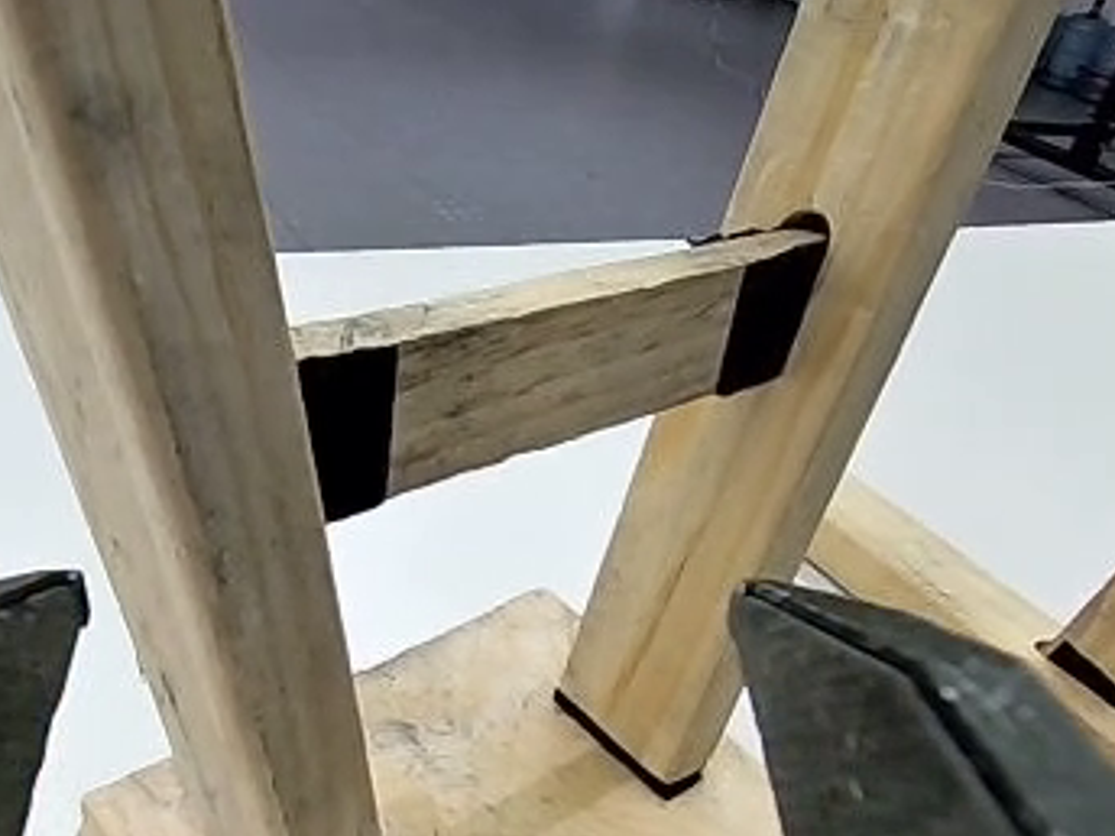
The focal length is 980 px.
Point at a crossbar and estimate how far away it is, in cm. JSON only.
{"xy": [546, 361], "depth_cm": 13.7}
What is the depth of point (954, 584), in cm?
31.8
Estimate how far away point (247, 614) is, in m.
0.11
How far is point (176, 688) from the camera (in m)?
0.13
